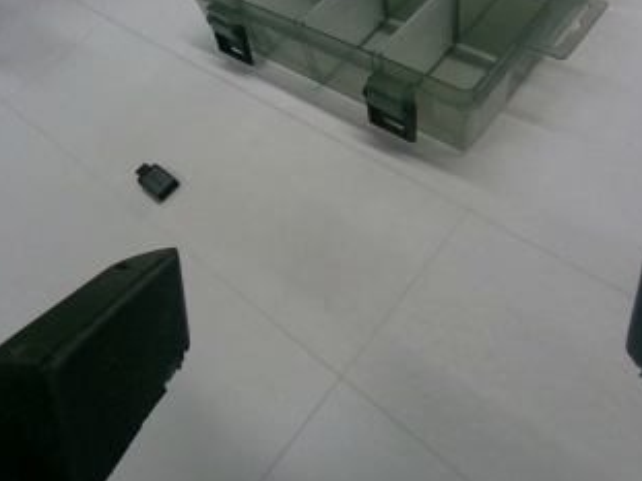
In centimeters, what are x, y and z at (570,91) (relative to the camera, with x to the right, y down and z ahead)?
(12.6, -7.5, 21.3)

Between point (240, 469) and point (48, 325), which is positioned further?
point (240, 469)

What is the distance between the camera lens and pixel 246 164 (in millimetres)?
245

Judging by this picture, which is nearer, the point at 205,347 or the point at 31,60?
the point at 205,347

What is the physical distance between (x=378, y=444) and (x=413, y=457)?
1.4 cm

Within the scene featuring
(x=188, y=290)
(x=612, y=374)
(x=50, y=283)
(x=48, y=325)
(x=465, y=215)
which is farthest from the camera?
(x=50, y=283)

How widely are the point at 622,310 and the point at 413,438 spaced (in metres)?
0.094

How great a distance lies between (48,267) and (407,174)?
7.54 inches

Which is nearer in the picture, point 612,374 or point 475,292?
point 612,374

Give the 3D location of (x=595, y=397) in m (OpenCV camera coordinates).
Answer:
(0.099, 0.057, 0.152)

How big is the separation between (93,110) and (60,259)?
0.105 m

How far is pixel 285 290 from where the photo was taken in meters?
0.205

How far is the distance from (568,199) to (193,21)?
0.884 feet

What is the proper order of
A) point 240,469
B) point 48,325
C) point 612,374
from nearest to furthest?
point 48,325, point 612,374, point 240,469

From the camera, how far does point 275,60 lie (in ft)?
0.884

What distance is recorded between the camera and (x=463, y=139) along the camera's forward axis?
20.1 cm

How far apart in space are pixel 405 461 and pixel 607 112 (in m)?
0.183

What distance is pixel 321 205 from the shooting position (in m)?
0.221

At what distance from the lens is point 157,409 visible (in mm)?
196

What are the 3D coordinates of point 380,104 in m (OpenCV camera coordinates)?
(0.028, -0.063, 0.207)

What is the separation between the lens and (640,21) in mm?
222

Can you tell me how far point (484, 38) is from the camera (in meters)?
0.229

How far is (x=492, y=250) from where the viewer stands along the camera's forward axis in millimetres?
187
